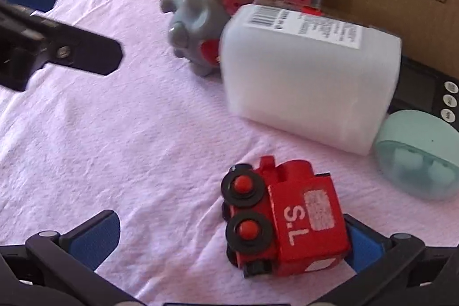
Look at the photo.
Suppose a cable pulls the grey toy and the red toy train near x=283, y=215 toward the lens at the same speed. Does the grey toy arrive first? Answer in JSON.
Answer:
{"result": "no"}
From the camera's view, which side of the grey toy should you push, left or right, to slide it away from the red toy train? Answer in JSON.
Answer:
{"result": "right"}
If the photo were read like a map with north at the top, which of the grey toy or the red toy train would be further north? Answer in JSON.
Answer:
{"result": "the grey toy"}
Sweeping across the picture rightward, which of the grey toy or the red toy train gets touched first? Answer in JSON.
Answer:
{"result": "the grey toy"}
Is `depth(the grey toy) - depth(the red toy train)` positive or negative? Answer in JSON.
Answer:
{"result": "positive"}
